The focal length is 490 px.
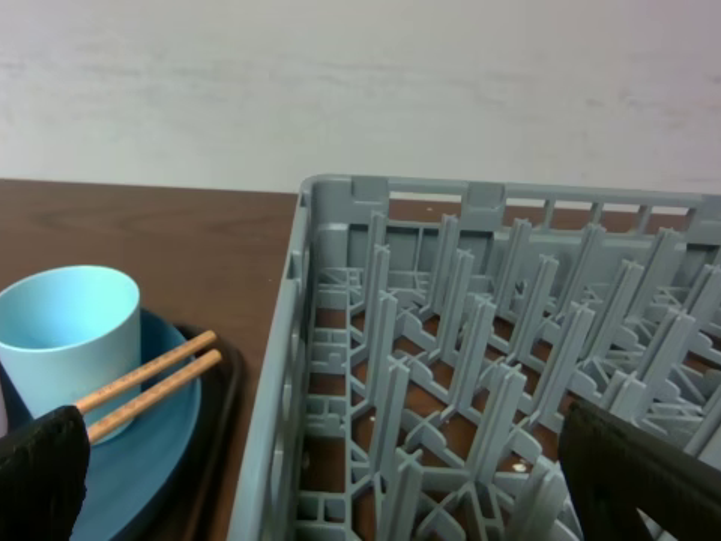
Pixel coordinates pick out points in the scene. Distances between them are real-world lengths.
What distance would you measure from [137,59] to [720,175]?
27.09 inches

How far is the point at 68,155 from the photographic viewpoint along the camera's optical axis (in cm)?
57.6

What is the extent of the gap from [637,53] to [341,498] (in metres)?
0.542

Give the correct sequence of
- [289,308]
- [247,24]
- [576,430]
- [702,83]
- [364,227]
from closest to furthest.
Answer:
[576,430] → [289,308] → [364,227] → [247,24] → [702,83]

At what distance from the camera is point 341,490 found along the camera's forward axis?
261 millimetres

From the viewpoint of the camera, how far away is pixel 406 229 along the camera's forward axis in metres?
0.424

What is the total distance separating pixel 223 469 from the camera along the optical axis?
0.269 m

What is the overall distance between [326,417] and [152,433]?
4.06 inches

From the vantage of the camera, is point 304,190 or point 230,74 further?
point 230,74

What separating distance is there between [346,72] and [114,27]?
0.259 meters

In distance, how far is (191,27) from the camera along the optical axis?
20.01 inches

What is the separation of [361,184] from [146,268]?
0.701 ft

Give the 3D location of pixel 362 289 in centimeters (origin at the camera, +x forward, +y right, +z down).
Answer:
(41.1, 0.1, 1.6)

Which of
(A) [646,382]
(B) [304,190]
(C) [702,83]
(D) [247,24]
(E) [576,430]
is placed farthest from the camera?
(C) [702,83]

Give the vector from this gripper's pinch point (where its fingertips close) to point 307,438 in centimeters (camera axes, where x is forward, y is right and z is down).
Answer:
(19.2, -2.2, 6.5)

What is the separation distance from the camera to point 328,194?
0.400 metres

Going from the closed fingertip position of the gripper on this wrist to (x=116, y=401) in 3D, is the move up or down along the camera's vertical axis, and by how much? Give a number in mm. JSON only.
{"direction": "down", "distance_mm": 35}

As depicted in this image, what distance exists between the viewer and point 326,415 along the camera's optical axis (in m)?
0.291

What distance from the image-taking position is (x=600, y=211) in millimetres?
418

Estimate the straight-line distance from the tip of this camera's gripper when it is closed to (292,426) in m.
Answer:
0.138

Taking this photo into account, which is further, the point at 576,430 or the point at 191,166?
the point at 191,166

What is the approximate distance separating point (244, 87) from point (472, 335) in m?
0.403

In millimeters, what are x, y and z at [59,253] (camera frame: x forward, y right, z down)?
(446, -293, -17)

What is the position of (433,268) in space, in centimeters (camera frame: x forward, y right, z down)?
(40.7, 5.8, -0.2)

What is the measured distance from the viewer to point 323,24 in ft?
1.681

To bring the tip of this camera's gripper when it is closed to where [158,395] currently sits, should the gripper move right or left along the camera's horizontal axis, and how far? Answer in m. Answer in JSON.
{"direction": "left", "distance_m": 0.093}
